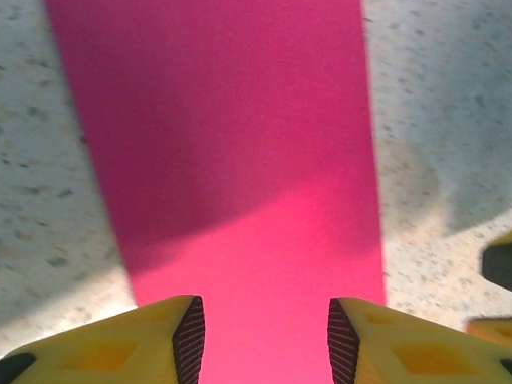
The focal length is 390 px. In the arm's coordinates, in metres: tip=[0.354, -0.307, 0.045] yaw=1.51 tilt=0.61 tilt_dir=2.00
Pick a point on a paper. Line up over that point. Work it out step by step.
Paper: pixel (232, 152)
Going straight down, the gripper lands at: (212, 264)
Gap right in the picture ≈ 0.007 m
Gap up in the picture ≈ 0.034 m
Picture right, in the arm's axes = (cos(yaw), sin(yaw)) = (cos(1.51), sin(1.51)) = (0.061, 0.998)
Picture up, in the arm's axes = (-sin(yaw), cos(yaw)) = (-0.998, 0.061)
Move = gap right · picture right + gap up · picture up = 0.007 · (0.061, 0.998) + 0.034 · (-0.998, 0.061) = (-0.034, 0.009) m
Target = tip + move = (0.354, -0.307) + (-0.034, 0.009) = (0.320, -0.298) m
Distance to move = √((-0.034)² + 0.009²) = 0.035 m
Lined up before the move (within 0.02 m)? 0.035 ≥ 0.02, so no
